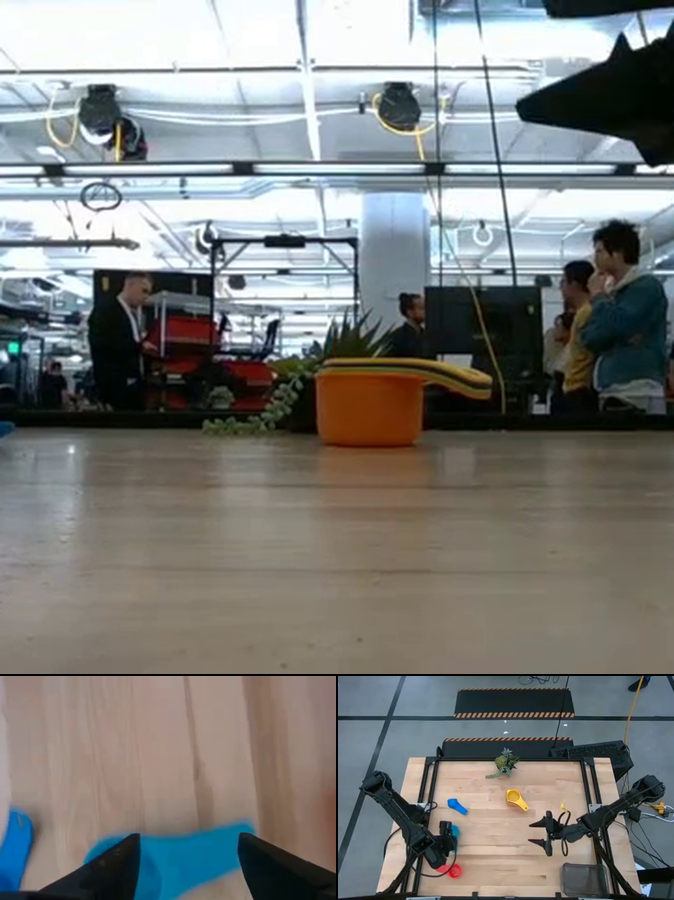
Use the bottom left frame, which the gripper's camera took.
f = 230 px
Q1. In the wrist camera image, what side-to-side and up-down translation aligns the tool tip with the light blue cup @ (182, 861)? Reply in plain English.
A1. Jog 0.0 in to the left and 1.8 in down.

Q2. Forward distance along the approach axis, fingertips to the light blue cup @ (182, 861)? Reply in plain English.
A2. 2.0 in or so.

